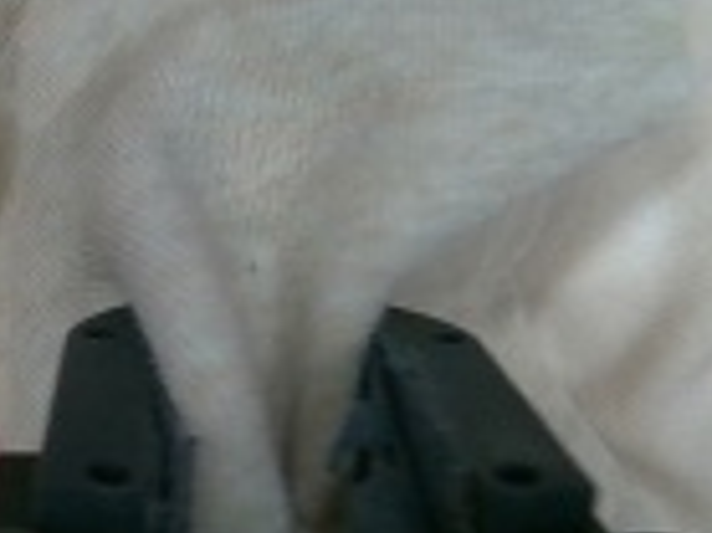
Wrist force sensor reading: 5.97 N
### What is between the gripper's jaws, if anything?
A fold of pale, soft-looking fabric is between the jaws.

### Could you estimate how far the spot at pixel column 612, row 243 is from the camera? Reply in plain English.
It's roughly 13.7 cm from the lens.

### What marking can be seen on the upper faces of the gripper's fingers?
The dark fingers have small round holes in them.

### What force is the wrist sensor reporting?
The wrist sensor is reporting a force of 5.97 N.

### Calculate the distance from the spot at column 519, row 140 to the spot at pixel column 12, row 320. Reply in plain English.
That's roughly 6.8 cm.

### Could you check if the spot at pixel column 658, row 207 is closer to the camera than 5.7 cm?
no

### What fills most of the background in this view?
Pale, wrinkled cloth

